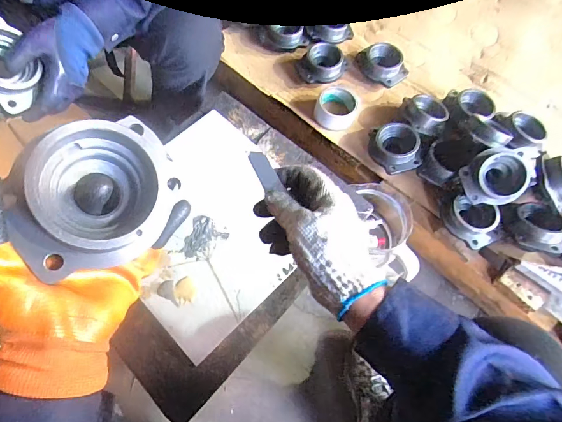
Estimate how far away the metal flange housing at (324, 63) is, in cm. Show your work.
Opposite edges: (295, 64), (346, 64)
True size ≈ 12.2 cm
Size in pixels = 346 − 295 = 51 px
Focal length ≈ 360 px
Distance = focal length × true size / size in pixels = 360 × 12.2 / 51 = 86.1 cm
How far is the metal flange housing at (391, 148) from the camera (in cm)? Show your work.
Opposite edges: (367, 148), (421, 148)
True size ≈ 11.7 cm
Size in pixels = 421 − 367 = 54 px
Distance = focal length × true size / size in pixels = 360 × 11.7 / 54 = 78.0 cm
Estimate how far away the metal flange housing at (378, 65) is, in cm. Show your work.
Opposite edges: (369, 45), (393, 86)
True size ≈ 11.4 cm
Size in pixels = √((393 − 369)² + (86 − 45)²) = 48 px
Distance = focal length × true size / size in pixels = 360 × 11.4 / 48 = 85.5 cm
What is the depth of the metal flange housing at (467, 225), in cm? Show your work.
Opposite edges: (440, 218), (501, 218)
True size ≈ 12.1 cm
Size in pixels = 501 − 440 = 61 px
Distance = focal length × true size / size in pixels = 360 × 12.1 / 61 = 71.4 cm
